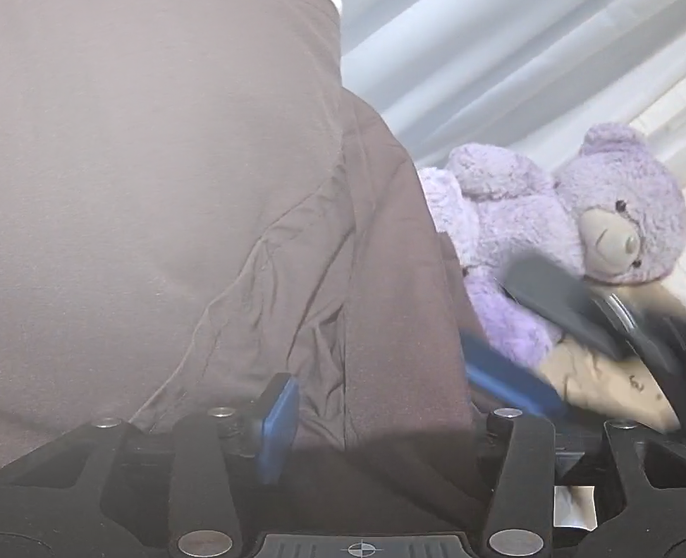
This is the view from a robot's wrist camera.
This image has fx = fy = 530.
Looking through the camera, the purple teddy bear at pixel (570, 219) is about 57.7 centimeters away.
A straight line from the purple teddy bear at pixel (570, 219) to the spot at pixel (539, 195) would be 4.7 centimeters long.
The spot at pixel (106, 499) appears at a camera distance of 7.2 centimeters.
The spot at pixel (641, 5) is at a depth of 52.1 centimeters.
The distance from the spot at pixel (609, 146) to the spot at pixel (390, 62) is 27.3 centimeters.
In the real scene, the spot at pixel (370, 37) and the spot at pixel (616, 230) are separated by 34.6 centimeters, point to point.
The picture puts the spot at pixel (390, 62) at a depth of 54.7 centimeters.
